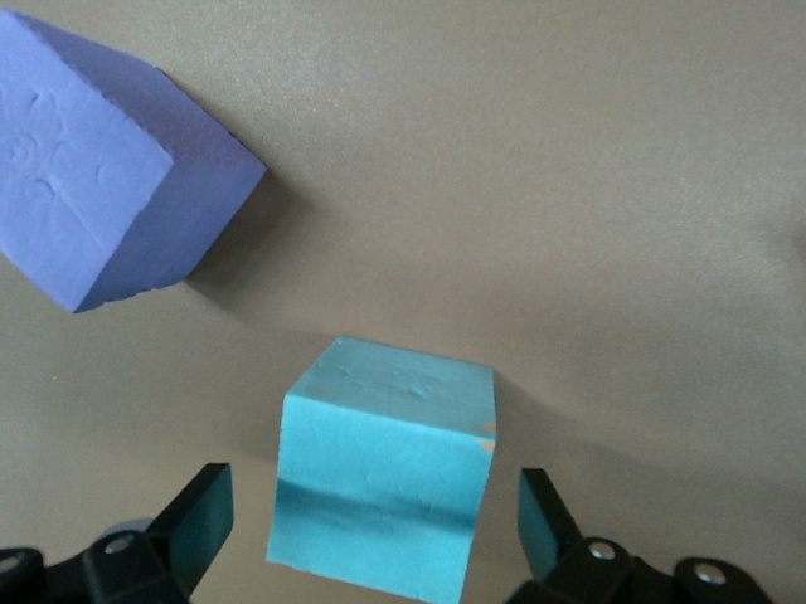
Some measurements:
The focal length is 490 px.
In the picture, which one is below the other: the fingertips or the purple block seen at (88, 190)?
the fingertips
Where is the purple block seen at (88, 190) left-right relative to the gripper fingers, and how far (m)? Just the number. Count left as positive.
0.08
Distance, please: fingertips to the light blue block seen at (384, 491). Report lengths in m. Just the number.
0.03
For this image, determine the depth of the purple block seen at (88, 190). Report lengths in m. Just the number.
0.13
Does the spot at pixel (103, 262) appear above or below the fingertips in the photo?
above
